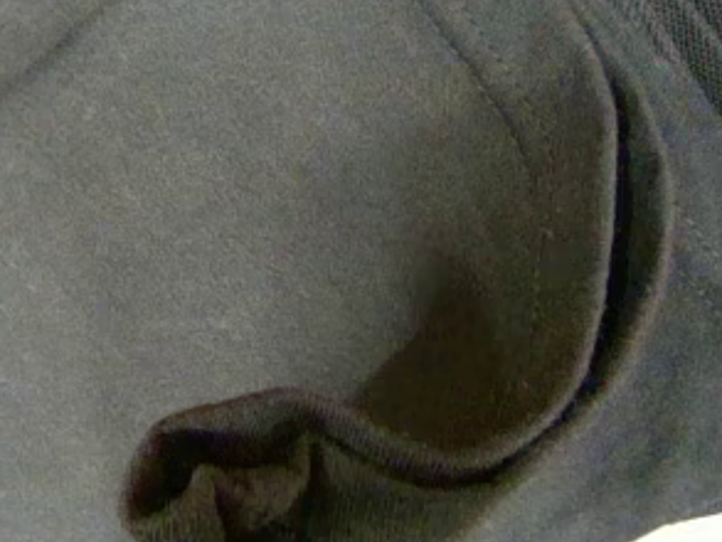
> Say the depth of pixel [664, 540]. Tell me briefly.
18.4 centimetres, roughly.
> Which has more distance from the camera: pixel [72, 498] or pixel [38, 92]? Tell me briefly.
Probably pixel [72, 498].
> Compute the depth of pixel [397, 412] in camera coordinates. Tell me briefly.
16.9 centimetres from the camera.
